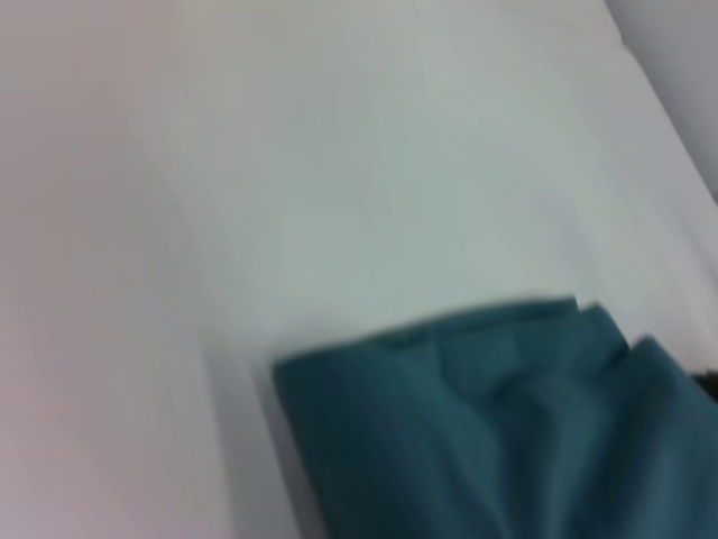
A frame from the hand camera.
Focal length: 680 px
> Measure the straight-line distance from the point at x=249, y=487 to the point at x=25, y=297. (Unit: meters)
Approx. 0.090 meters.
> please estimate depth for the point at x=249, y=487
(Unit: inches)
Approx. 8.7 inches.
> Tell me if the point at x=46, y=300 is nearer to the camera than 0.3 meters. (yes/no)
Yes.
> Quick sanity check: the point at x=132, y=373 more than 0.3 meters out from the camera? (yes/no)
No.
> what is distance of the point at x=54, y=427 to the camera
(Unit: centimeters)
Approx. 19.2 centimeters.
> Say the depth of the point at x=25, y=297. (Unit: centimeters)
Approx. 20.3 centimeters.
